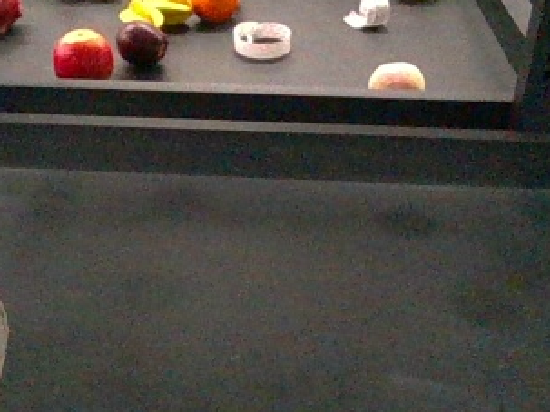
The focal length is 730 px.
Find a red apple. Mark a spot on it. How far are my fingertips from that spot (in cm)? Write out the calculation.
Where the fingertips would meet: at (281, 294), depth ≈ 10.0 cm
Red apple: at (84, 55), depth ≈ 109.9 cm
Forward = object depth − fingertip depth = 109.9 − 10.0 = 99.9 cm
Right of the fingertips ≈ -22.0 cm
Down from the fingertips ≈ -13.9 cm
Distance = √(forward² + right² + down²) = √(99.9² + (-22.0)² + (-13.9)²) = 103.2 cm
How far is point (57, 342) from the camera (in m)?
0.684
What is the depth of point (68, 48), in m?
1.105
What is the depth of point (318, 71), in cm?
114.7
